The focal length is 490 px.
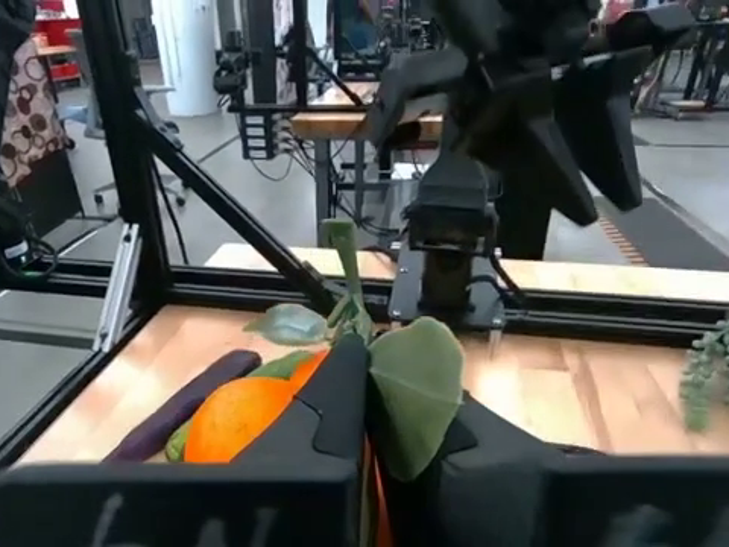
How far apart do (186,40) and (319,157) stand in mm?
3402

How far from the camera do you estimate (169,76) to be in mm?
4425

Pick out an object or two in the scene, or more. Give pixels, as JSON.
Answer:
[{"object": "orange", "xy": [240, 421]}]

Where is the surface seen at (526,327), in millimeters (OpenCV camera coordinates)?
(177, 60, 559)

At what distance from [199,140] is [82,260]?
383.1cm

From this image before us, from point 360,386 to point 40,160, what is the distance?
3.24 meters

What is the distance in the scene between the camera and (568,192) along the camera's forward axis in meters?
0.25

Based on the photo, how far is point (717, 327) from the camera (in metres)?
0.49

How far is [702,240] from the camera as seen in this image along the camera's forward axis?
9.401ft

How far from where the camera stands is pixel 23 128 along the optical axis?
2.50 metres

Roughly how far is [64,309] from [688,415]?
2.25m

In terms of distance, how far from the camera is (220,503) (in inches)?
1.31

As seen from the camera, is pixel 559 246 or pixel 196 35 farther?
pixel 196 35

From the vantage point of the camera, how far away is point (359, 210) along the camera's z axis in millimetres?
2812

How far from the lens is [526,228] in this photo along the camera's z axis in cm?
233.7

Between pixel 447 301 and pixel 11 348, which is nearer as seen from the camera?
pixel 447 301

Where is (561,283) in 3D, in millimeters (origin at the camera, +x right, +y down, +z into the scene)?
(249, 12, 649)
